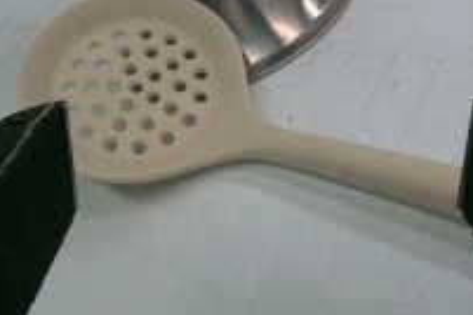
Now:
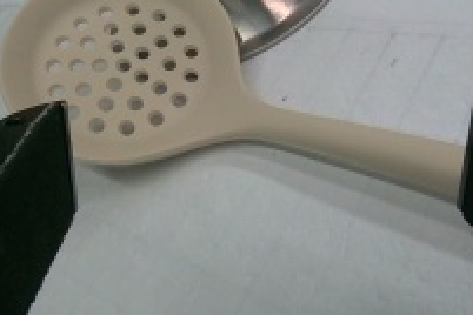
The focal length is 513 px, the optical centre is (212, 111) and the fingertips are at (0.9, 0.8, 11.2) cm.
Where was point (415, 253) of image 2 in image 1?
[414, 269]
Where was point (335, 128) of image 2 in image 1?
[338, 148]
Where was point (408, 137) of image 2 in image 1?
[407, 157]
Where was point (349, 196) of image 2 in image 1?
[352, 214]
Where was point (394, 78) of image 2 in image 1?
[395, 100]
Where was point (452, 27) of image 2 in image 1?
[451, 51]
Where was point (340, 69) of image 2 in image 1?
[343, 91]
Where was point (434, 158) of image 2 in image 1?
[432, 177]
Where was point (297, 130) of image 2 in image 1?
[302, 150]
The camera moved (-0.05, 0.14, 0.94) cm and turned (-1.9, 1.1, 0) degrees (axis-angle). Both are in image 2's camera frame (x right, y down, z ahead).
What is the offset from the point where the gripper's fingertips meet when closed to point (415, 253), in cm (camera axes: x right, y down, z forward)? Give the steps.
Match in image 1: (414, 269)
Lens distortion: small
Corrected for the turn = (414, 269) rotated by (1.9, -1.1, 0) degrees = (401, 249)
Shift in x = 401 - 415 = -14 px
Pixels from centre = 401 - 212 = 189 px
Depth = (focal length × move right - pixels from centre × move ahead) / shift = (513 × (-0.05) - 189 × 0.94) / (-14) = (-25.65 - 177.66) / (-14) = -203.31 / (-14) = 14.5 cm
Right of the camera = (x - centre x) × depth / focal length = (415 - 212) × 14.5 / 513 = 5.7 cm
Down from the camera = (y - centre y) × depth / focal length = (253 - 111) × 14.5 / 513 = 4.0 cm
From the fingertips = (right, down, depth) - fingertips = (5.7, 4.0, 14.5) - (0.9, 0.8, 11.2) = (4.8, 3.2, 3.3) cm
Would closing now pinch that exact spot? no
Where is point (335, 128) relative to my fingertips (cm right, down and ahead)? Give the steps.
Match in image 1: (338, 148)
Lens distortion: small
Corrected for the turn = (338, 148) rotated by (1.9, -1.1, 0) degrees = (327, 131)
Shift in x = 327 - 335 = -8 px, too small to triangulate
Depth ≈ 17.0 cm
Right of the camera = (x - centre x) × depth / focal length = (335 - 212) × 17.0 / 513 = 4.1 cm
Down from the camera = (y - centre y) × depth / focal length = (128 - 111) × 17.0 / 513 = 0.6 cm
From the fingertips = (right, down, depth) - fingertips = (4.1, 0.6, 17.0) - (0.9, 0.8, 11.2) = (3.2, -0.2, 5.8) cm
Would closing now pinch that exact spot? no
